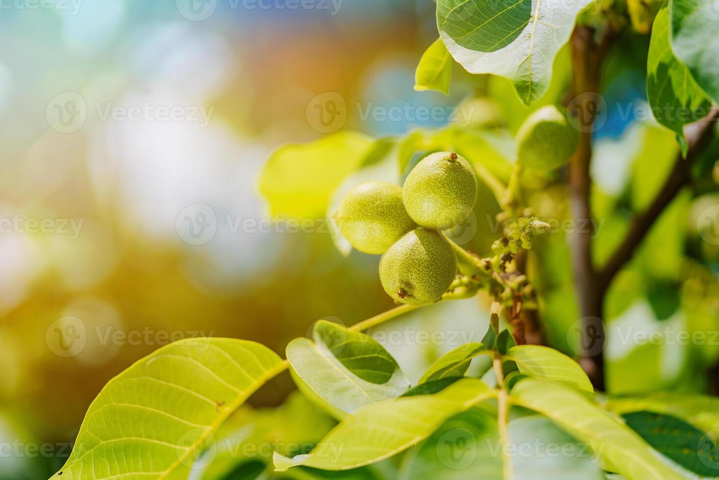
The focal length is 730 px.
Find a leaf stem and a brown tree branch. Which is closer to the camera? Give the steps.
Leaf stem: at (384, 317), depth ≈ 40.5 cm
Brown tree branch: at (582, 190), depth ≈ 49.6 cm
Compare the depths: 40.5 < 49.6
Answer: leaf stem
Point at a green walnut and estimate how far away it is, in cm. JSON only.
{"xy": [373, 216], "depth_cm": 37.1}
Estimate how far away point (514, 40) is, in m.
0.318
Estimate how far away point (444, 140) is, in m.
0.497
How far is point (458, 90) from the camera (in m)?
0.734
